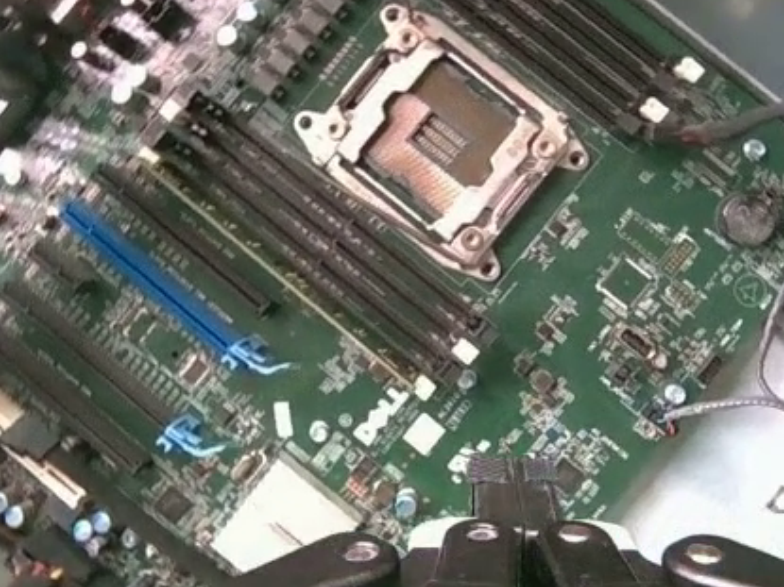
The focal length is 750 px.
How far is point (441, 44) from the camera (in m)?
0.297
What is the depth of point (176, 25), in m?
0.305
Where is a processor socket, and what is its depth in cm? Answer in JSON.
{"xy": [437, 138], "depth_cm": 29.7}
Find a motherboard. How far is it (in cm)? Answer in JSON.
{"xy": [344, 225], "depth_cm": 29.6}
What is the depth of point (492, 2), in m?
0.295
